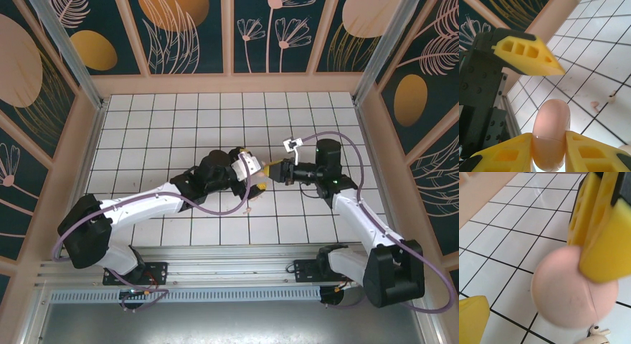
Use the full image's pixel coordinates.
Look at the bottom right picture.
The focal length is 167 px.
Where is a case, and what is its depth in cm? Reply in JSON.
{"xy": [561, 289], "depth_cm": 8.4}
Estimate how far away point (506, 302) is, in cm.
33.1
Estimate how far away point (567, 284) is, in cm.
8.3
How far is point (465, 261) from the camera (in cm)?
43.5
